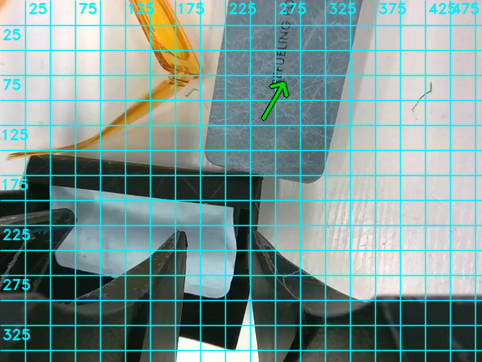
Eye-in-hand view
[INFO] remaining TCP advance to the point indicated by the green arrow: 6.8 centimeters.
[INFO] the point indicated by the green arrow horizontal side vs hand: Right.
